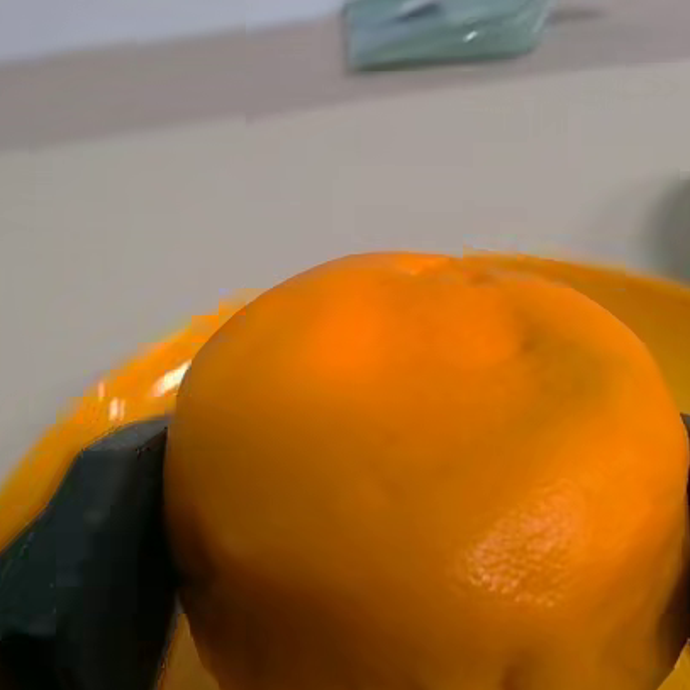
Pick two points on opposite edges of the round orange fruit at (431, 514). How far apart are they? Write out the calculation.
Actual size: about 5.8 cm
Edge pixels: (168, 514), (687, 514)
Size in the image = 687 - 168 = 519 px
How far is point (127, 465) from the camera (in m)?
0.07
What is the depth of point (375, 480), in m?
0.07
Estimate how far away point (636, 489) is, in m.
0.07
